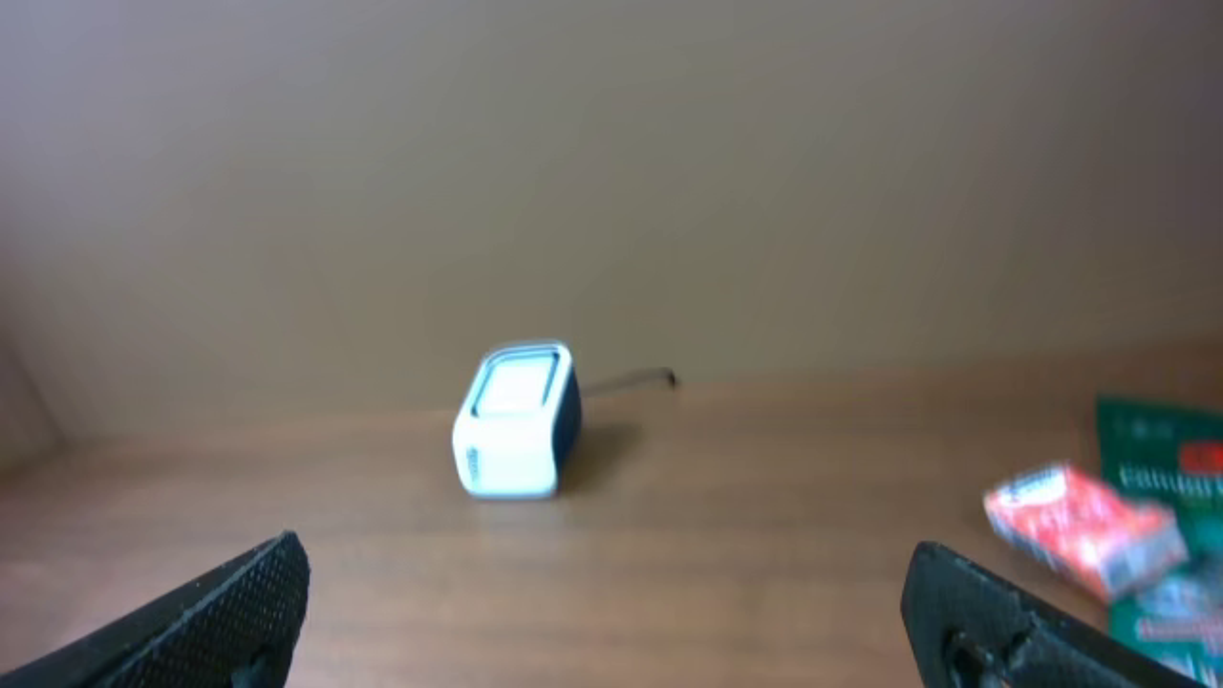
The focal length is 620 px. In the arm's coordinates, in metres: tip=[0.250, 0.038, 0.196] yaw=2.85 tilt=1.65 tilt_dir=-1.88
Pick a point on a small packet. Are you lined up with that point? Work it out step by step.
Small packet: at (1105, 537)
Where the gripper would land, going straight down: below the image
Gap right in the image: about 0.219 m
Gap up in the image: about 0.178 m
Image right, in the arm's axes = (cos(yaw), sin(yaw)) = (cos(2.85), sin(2.85)) = (-0.958, 0.287)
Image up, in the arm's axes = (-sin(yaw), cos(yaw)) = (-0.287, -0.958)
Move = gap right * image right + gap up * image up = 0.219 * (-0.958, 0.287) + 0.178 * (-0.287, -0.958) = (-0.261, -0.108) m
Target = tip + move = (0.250, 0.038) + (-0.261, -0.108) = (-0.011, -0.070) m
Length of the move = sqrt((-0.261)^2 + (-0.108)^2) = 0.282 m
Lined up (within 0.02 m)? 0.282 >= 0.02, so no
